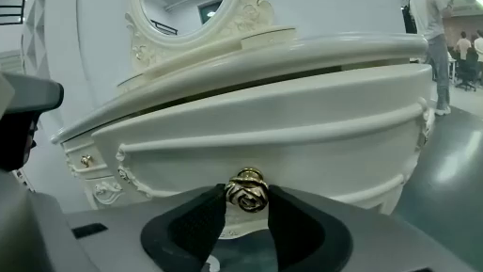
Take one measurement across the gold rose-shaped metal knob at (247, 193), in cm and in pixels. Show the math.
Real span ≈ 2.5 cm
Endpoints: (247, 168), (247, 211)
Apparent span = 211 − 168 = 43 px
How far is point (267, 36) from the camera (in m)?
0.369
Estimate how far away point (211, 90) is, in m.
0.144
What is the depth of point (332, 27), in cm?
45.6
